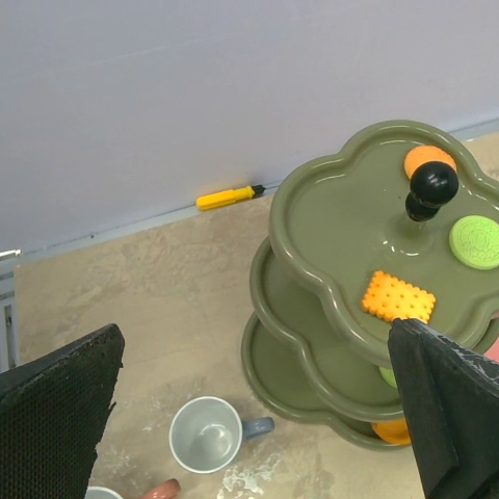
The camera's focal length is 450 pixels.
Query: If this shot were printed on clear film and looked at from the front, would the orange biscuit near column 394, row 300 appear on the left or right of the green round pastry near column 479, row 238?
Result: Left.
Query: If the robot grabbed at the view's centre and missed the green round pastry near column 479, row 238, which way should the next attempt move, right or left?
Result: Right.
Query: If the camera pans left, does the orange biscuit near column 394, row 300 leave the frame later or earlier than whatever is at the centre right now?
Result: Earlier.
